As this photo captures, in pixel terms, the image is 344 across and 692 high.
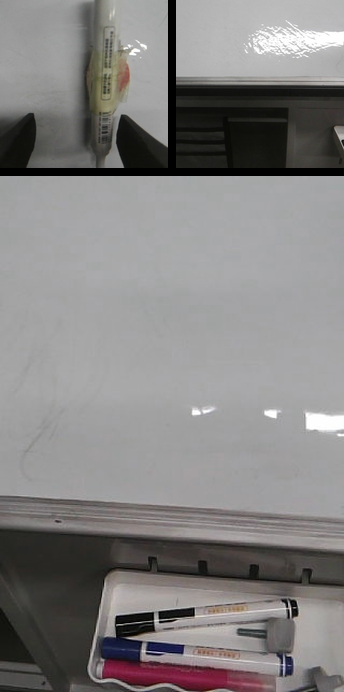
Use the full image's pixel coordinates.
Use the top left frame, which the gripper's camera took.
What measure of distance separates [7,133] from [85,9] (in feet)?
0.293

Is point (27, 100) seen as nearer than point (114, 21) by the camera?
No

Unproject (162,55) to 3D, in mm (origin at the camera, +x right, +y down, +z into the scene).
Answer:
(57, -21, 128)

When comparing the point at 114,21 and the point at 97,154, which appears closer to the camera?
the point at 114,21

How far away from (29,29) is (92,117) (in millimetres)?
73

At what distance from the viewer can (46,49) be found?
0.120 meters

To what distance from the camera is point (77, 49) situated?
122 millimetres

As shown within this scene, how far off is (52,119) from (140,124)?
7.0 cm

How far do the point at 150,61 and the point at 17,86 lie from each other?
98 mm

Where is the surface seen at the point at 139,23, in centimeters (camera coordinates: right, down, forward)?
(3.9, -4.2, 12.1)

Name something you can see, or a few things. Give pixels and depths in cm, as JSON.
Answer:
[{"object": "white marker", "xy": [105, 69], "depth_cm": 10.1}, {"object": "whiteboard", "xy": [17, 52], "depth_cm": 11.9}]

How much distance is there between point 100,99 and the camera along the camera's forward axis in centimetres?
10.6

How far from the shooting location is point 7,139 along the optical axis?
78mm

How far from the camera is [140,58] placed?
12.8cm

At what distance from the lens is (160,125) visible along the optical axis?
0.470 ft

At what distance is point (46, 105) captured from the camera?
13.1 cm

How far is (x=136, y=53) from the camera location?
127 mm
